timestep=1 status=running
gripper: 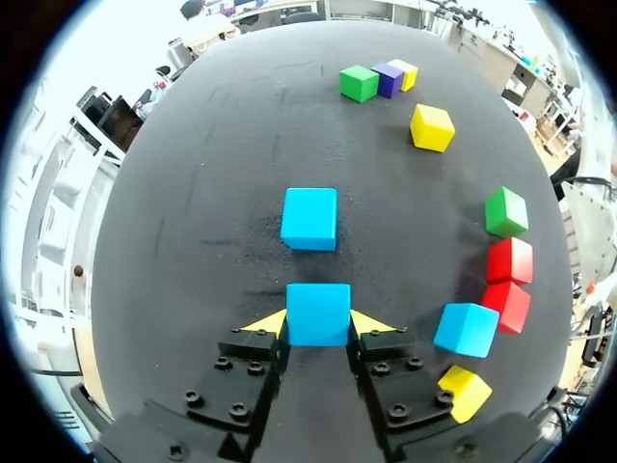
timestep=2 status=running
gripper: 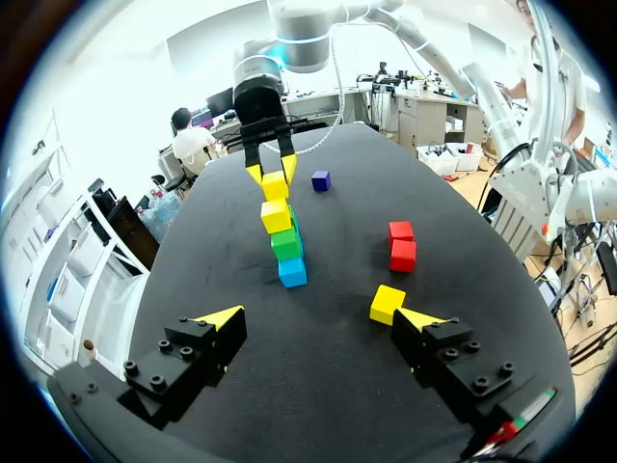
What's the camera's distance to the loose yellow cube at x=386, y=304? 0.194 metres
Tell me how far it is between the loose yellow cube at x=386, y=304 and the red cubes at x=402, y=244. 0.087 metres
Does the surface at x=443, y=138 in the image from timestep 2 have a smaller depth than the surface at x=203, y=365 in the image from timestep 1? Nope
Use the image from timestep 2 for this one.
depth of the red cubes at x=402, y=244 0.245 metres
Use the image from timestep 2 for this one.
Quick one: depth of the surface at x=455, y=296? 0.206 metres
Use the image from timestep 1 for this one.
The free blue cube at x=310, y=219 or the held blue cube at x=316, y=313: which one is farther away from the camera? The free blue cube
